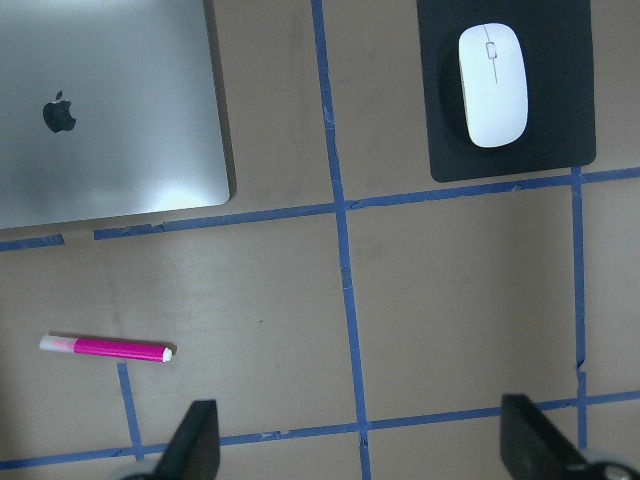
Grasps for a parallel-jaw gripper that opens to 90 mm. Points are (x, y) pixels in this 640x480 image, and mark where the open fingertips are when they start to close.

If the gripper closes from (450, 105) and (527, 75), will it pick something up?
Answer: Yes

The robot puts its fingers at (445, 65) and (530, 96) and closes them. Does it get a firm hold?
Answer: Yes

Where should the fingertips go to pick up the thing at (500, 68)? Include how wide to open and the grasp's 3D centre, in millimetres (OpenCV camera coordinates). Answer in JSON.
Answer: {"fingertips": [[447, 94], [529, 80]], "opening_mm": 80, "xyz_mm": [159, -146, 444]}

